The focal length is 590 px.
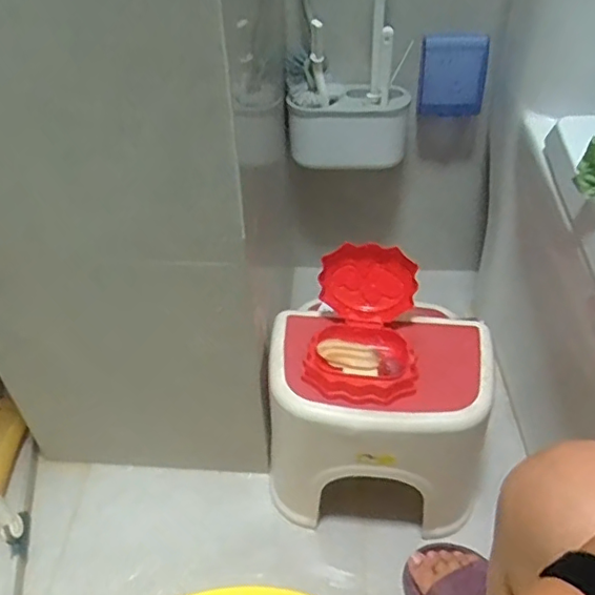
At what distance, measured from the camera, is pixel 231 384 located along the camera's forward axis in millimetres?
727

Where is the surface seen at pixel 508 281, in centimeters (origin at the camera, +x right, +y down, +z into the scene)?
(35.2, -2.7, 98.9)

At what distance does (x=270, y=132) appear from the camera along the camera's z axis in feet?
3.074

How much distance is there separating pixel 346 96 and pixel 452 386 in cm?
47.7

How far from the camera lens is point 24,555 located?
77.5 centimetres

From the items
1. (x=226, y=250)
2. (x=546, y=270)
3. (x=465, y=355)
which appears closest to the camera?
(x=226, y=250)

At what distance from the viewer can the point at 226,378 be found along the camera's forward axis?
720 mm

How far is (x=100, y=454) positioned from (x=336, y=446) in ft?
1.283

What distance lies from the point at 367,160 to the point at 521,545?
693 millimetres

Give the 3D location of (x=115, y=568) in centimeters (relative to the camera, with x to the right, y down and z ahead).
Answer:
(-24.1, 35.8, 78.4)

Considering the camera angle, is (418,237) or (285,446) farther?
(418,237)

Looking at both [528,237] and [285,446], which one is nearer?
[285,446]

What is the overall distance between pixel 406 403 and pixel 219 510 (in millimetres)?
334

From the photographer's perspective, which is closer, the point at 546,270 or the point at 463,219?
the point at 546,270

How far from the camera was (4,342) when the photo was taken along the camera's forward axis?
2.294ft

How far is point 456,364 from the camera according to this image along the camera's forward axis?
73.1cm

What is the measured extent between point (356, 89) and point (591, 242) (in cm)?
47.7

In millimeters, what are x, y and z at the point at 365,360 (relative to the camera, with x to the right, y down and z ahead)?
(80, 74, 703)

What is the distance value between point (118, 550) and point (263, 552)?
197mm

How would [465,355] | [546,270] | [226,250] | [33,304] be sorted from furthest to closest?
[546,270] → [465,355] → [33,304] → [226,250]

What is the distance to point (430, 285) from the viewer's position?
1239 mm

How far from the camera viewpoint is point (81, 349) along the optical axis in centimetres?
69.1

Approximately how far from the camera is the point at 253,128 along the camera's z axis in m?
0.919
